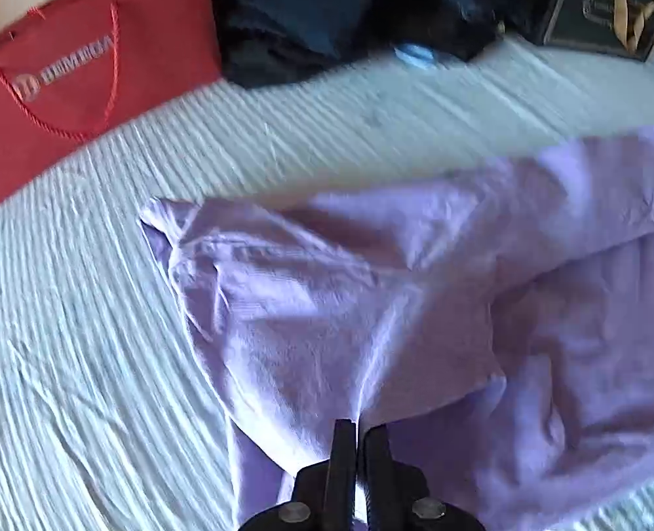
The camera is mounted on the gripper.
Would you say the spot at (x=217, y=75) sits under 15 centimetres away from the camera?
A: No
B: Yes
A

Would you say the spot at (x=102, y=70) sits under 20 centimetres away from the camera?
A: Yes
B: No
B

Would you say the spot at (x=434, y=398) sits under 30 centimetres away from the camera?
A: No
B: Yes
B

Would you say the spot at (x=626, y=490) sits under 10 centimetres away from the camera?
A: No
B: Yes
A

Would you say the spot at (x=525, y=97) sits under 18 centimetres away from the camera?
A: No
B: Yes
A

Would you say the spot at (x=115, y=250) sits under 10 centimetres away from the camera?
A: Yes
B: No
B

